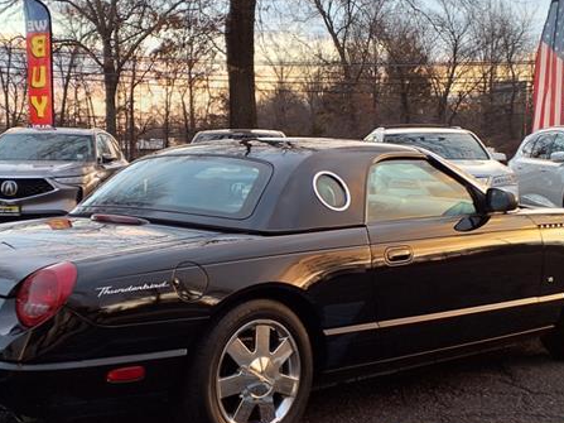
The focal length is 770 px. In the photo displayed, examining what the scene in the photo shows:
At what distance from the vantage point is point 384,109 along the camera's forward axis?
51223 mm

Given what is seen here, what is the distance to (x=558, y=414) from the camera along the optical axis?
161 inches

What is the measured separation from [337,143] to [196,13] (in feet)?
48.5

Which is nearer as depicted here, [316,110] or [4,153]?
[4,153]

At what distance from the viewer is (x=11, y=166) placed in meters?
10.2

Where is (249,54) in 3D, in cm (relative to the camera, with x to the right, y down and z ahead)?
(-87, -413, 2040)

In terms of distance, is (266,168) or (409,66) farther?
(409,66)

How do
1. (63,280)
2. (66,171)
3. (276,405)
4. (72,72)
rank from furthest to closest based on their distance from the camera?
(72,72)
(66,171)
(276,405)
(63,280)

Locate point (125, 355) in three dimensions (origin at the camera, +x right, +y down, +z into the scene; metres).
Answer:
(-0.64, 0.59, 3.09)

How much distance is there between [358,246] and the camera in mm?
3876

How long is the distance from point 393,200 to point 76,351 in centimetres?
201

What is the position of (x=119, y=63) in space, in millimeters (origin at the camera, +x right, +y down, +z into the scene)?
(-8020, -7272, 37657)

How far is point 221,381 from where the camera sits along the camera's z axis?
3.34 meters

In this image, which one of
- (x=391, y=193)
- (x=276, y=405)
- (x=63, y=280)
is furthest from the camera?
(x=391, y=193)

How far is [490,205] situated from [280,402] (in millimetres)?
1815

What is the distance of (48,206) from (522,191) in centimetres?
767

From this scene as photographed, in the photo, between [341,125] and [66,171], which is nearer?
[66,171]

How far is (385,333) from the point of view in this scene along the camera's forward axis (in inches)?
155

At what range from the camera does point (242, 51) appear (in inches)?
796

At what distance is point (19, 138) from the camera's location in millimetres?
11395

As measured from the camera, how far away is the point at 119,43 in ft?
94.9

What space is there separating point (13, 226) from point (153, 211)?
2.50ft

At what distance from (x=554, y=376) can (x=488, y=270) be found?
2.95ft
